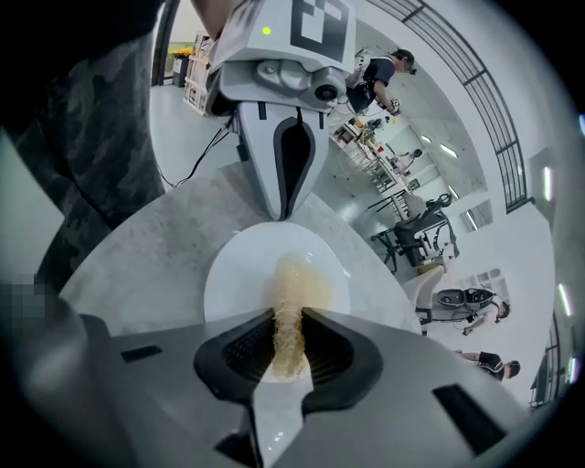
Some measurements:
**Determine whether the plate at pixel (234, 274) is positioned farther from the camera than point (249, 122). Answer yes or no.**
yes

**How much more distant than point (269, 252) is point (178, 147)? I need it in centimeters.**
About 72.7 cm further away.

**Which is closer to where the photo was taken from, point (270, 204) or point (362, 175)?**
Point (270, 204) is closer.

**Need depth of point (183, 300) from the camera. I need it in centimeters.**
Estimated at 8.5 cm.

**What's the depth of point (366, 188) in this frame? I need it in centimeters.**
I'd say 241.9 cm.

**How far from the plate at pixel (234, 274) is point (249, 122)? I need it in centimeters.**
About 11.6 cm.

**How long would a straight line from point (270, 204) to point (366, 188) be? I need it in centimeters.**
Looks like 287.6 cm.

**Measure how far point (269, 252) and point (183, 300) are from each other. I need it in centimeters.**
The distance is about 8.4 cm.

